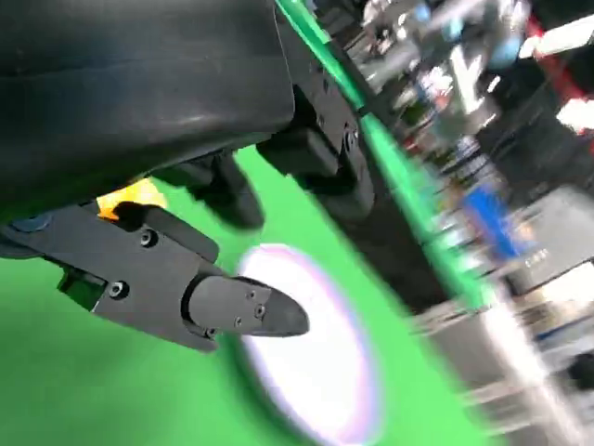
What's the additional depth of pixel 375,225 compared with pixel 300,389? Give it in m. Answer: I'd say 0.765 meters.
What's the additional depth of pixel 425,207 compared with pixel 395,425? Give it in m. Answer: I'd say 0.693 meters.
What's the additional depth of pixel 536,272 compared with pixel 242,401? Give it in m. Answer: I'd say 1.041 meters.
From where this photo was taken, how far away is pixel 529,147? Give it in m. Answer: It's about 2.233 meters away.
